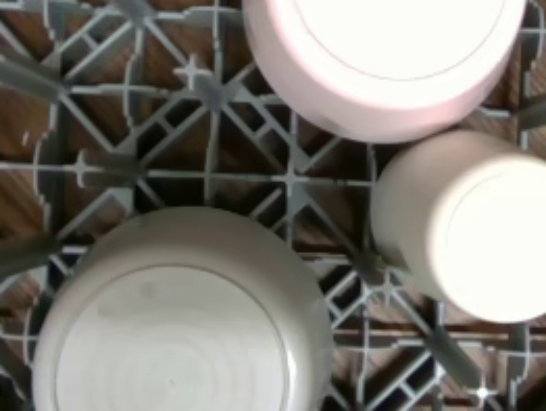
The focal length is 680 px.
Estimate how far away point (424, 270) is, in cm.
23.3
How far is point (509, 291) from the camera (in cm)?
22.6
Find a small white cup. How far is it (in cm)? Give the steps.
Pixel: (480, 213)
Edge pixels: (448, 299), (516, 149)
Apparent size = √((516 − 448)² + (299 − 149)²) = 165 px
True size ≈ 5.5 cm
Distance = focal length × true size / apparent size = 680 × 5.5 / 165 = 22.7 cm
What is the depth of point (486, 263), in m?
0.225
